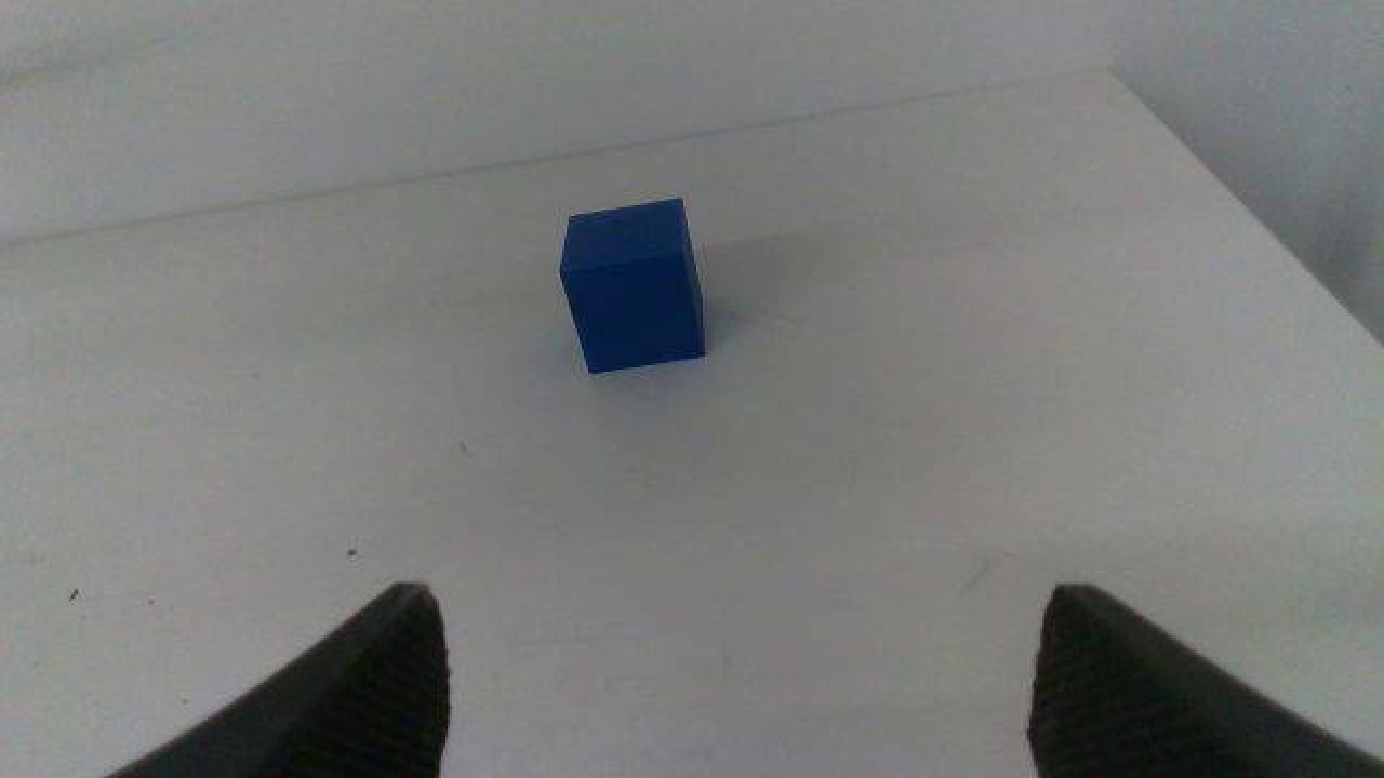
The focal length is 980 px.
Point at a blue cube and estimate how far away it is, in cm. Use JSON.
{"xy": [628, 271], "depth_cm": 39.2}
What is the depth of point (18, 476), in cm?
43.3
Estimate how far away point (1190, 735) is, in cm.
8.4
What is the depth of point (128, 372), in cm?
49.5
